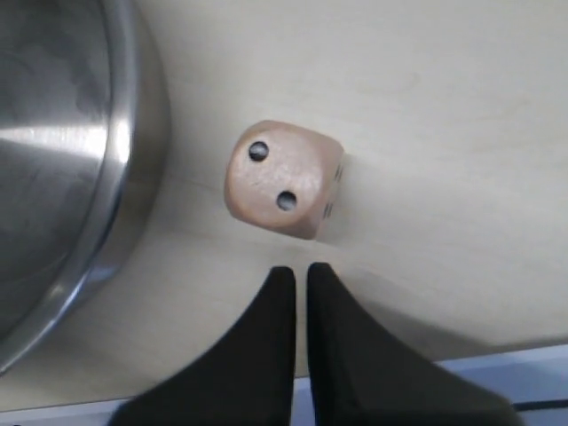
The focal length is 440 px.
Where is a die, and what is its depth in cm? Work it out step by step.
Position in the image: (285, 170)
Endpoints: (268, 229), (297, 126)
Size in pixels = sqrt((297 - 268)^2 + (229 - 126)^2) = 107 px
True size: about 3.0 cm
Distance = focal length * true size / size in pixels = 440 * 3.0 / 107 = 12.3 cm
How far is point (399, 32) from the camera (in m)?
0.14
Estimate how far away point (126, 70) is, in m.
0.11
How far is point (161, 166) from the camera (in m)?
0.15
